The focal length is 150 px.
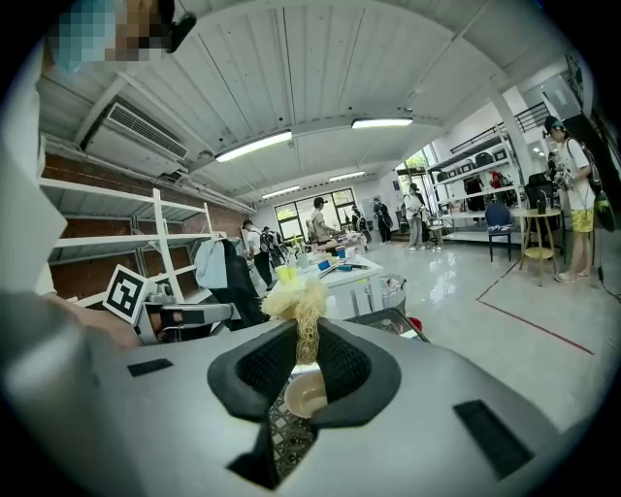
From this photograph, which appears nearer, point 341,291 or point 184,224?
point 341,291

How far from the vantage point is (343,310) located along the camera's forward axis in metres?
1.687

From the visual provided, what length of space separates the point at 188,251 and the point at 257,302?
200.2 centimetres

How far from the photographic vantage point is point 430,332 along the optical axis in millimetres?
922

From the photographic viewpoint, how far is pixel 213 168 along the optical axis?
256.4cm

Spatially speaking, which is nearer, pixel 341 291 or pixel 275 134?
pixel 341 291

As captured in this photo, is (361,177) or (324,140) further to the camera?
(361,177)

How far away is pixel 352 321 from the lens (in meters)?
0.509

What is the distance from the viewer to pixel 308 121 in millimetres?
2058

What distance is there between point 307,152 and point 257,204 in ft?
7.912

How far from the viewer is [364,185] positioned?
4.698 metres

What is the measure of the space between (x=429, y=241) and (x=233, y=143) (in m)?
4.835

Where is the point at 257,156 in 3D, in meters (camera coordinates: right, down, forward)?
(-1.065, -1.848, 2.719)

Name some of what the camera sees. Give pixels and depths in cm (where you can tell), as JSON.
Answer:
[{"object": "scrubber", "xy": [299, 301], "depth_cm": 10.6}, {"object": "bowl", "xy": [306, 393]}]

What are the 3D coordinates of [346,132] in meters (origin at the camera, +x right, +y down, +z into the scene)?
(0.786, -2.289, 2.508)

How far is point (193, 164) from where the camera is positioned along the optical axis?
6.878ft

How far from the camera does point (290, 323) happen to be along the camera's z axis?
97mm

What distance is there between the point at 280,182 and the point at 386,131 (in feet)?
9.803
